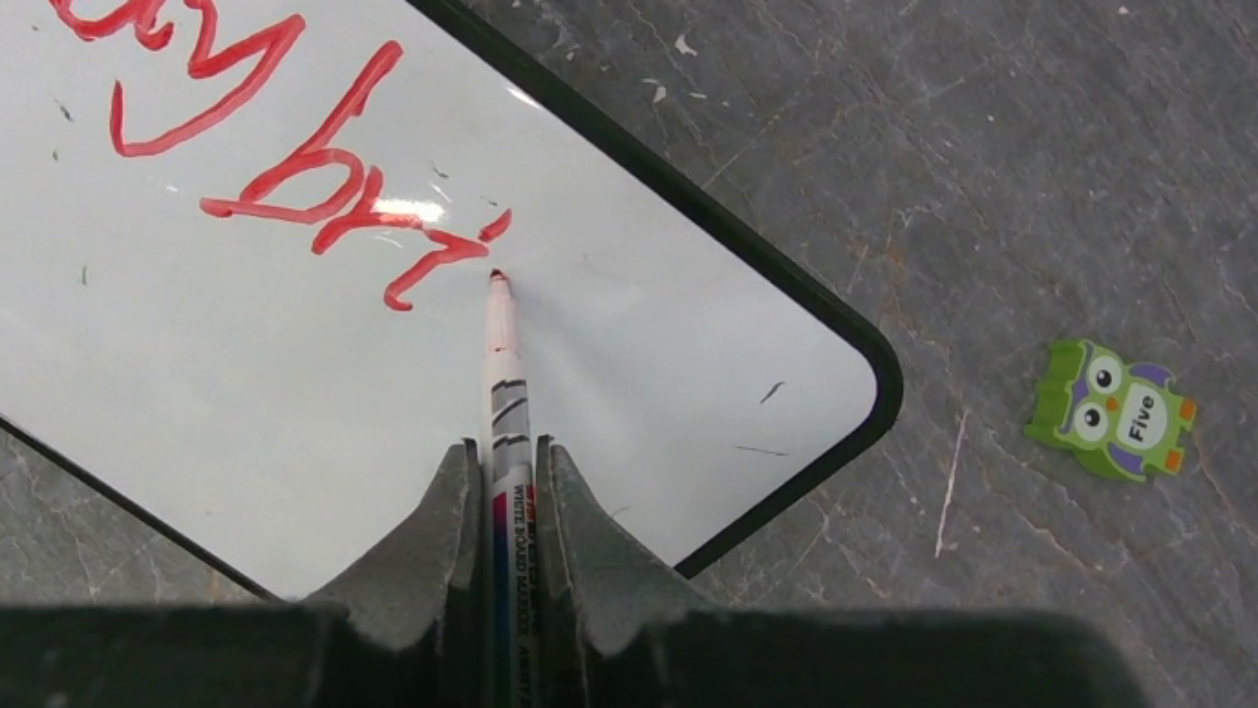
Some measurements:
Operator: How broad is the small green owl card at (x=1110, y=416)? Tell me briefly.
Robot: 0.066 m or so.
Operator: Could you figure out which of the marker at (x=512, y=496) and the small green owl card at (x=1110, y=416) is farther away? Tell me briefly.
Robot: That's the small green owl card.
